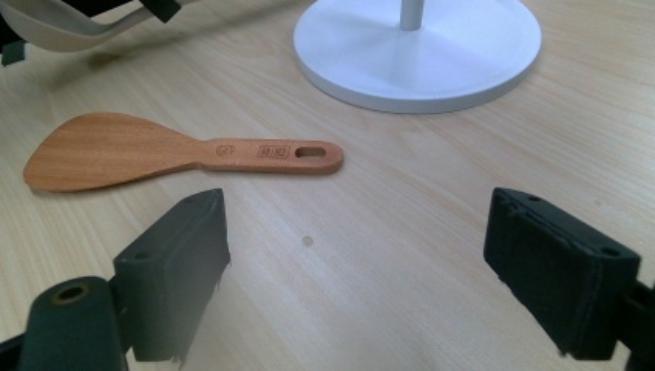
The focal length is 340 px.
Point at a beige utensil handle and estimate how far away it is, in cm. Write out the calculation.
Location: (246, 155)
Edges: (203, 156), (342, 156)
Apparent span = 342 - 203 = 139 px
True span ~ 9.3 cm
Depth = focal length * true span / apparent span = 340 * 9.3 / 139 = 22.7 cm
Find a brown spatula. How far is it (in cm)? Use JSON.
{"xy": [105, 150], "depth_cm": 23.9}
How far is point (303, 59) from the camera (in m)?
0.276
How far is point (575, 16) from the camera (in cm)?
30.1
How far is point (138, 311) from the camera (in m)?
0.064
